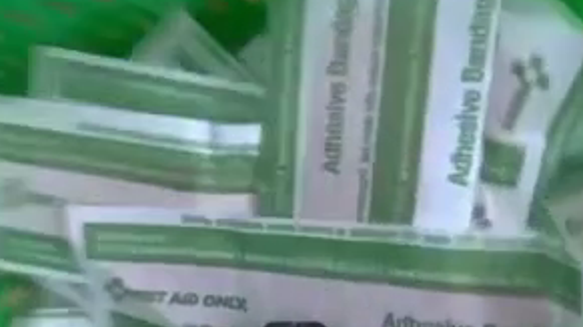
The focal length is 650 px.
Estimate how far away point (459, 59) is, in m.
0.090
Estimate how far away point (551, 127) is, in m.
0.095
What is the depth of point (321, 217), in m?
0.102
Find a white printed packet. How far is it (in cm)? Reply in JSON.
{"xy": [381, 11], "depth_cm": 9.2}
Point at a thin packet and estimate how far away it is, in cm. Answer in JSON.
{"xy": [79, 77], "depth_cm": 10.9}
